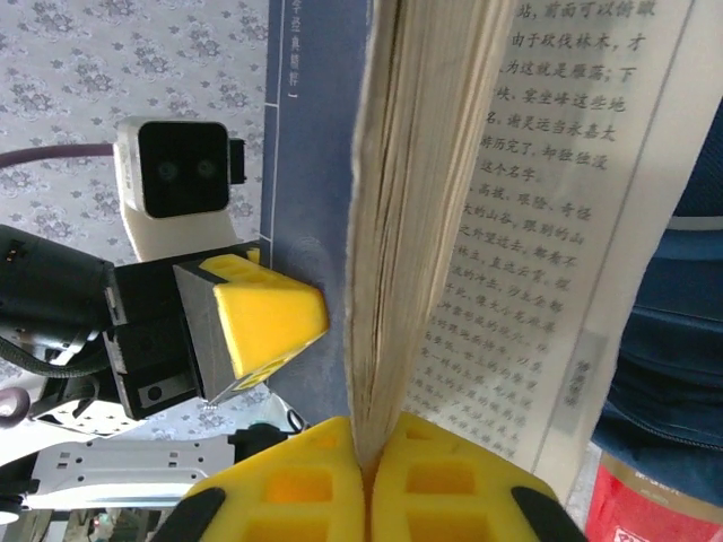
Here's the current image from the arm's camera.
Operator: What is the true 3D distance from the point at column 254, row 439 to the point at column 188, row 447 (centimetres)?
Robot: 7.6
Operator: What's the distance from my viewpoint to the point at column 227, row 308 (centimetres)?
Robot: 15.2
Operator: Please determine whether the point at column 165, row 70 is closer to the camera than the point at column 254, row 439.
Robot: No
Operator: The point at column 111, row 215 or the point at column 188, row 447, which one's closer?
Robot: point at column 188, row 447
Operator: How far off is the point at column 174, row 110 from whoever took this picture (centimetres)?
Robot: 70.5
